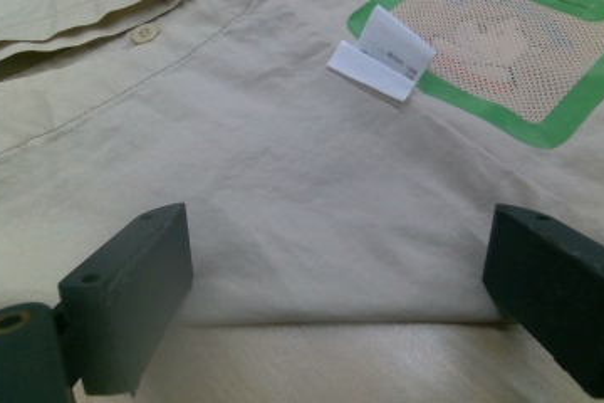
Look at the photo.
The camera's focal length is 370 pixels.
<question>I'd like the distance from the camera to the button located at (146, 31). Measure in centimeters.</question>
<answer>Approx. 14.5 cm.</answer>
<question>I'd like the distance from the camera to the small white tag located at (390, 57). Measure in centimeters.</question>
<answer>Approx. 12.2 cm.</answer>
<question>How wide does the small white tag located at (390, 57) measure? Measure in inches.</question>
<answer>Approx. 1.0 in.</answer>
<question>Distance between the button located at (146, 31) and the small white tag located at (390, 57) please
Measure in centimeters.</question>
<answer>Approx. 9.7 cm.</answer>
